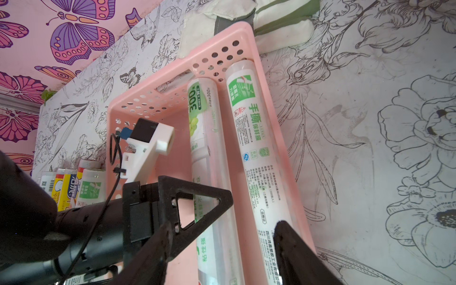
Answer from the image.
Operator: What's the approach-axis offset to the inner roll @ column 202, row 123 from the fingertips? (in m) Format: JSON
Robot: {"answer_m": 0.139}
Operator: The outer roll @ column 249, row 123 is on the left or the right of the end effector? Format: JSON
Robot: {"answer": "right"}
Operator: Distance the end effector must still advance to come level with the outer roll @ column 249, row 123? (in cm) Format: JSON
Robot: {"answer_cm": 11.7}
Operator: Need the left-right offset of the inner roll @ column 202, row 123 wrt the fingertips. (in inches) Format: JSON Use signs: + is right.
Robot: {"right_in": -1.2}
